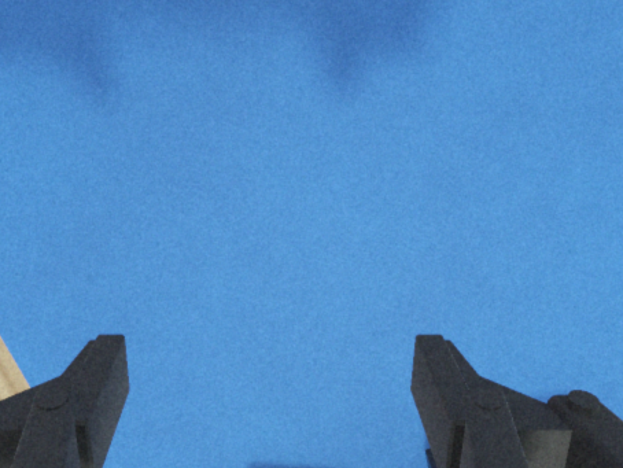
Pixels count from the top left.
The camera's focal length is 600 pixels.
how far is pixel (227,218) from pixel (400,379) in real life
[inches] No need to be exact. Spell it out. four inches
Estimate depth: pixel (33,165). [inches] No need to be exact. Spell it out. seven inches
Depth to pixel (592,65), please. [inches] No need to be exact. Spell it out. seven inches
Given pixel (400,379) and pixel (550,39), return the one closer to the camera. pixel (550,39)
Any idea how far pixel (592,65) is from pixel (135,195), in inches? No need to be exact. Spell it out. six inches
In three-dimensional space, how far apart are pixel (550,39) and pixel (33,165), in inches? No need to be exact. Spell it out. six inches
